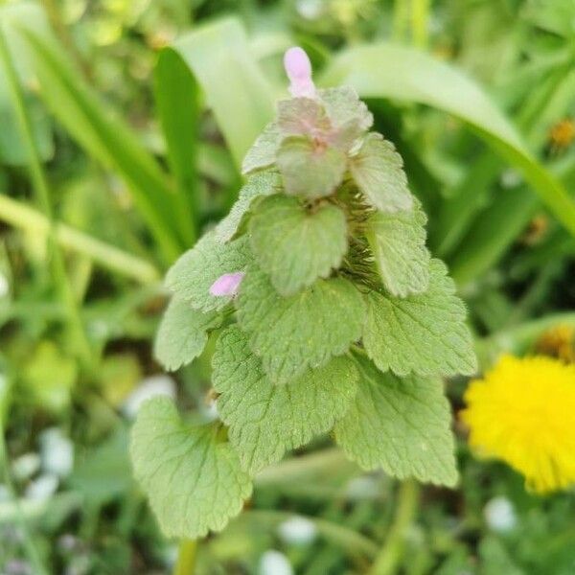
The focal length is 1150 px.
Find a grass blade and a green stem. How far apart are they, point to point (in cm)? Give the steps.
Grass blade: pixel (180, 134), depth: about 25.2 cm
Green stem: pixel (323, 529), depth: about 24.8 cm
Difference in the image plane: about 9.1 cm
Depth difference = 25.2 - 24.8 = 0.4 cm
Straight-line distance = sqrt(difference in the image plane^2 + depth difference^2) = sqrt(9.1^2 + 0.4^2) = 9.1 cm
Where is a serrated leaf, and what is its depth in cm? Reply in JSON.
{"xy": [272, 402], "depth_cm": 16.7}
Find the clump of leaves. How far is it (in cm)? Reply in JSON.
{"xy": [308, 317], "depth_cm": 16.0}
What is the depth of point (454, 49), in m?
0.34
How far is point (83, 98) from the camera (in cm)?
24.9
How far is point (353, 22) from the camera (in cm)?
34.5
